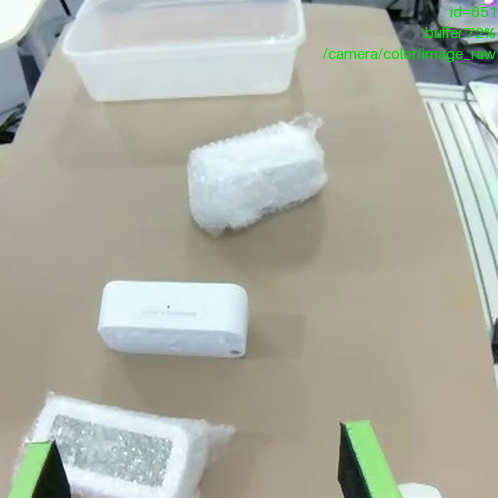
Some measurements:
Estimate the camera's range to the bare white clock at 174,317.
17.3 inches.
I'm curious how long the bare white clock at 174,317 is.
5.2 inches.
